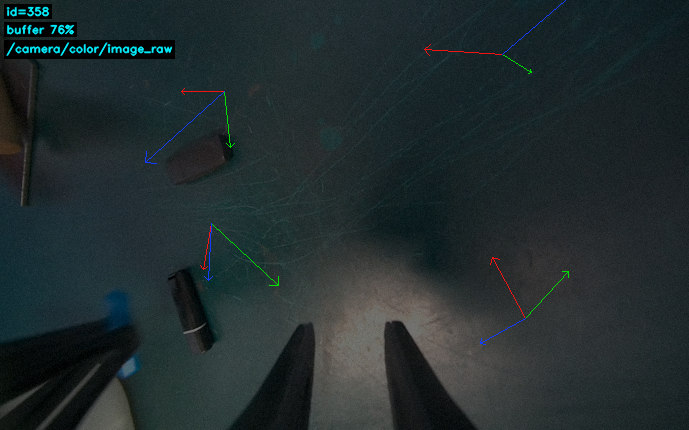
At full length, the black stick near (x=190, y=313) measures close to 58 mm.
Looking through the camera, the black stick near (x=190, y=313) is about 174 mm away.
